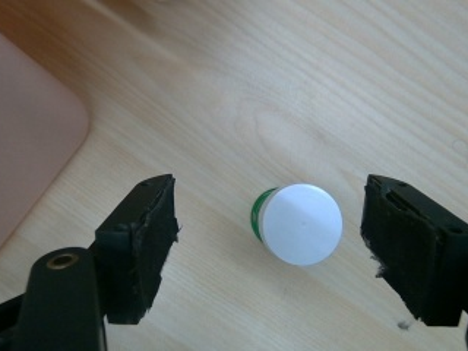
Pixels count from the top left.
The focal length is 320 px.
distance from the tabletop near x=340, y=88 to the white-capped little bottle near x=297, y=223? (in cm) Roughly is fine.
11 centimeters.
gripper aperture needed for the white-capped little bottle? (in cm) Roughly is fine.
4 centimeters.
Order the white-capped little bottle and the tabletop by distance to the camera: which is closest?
The white-capped little bottle.
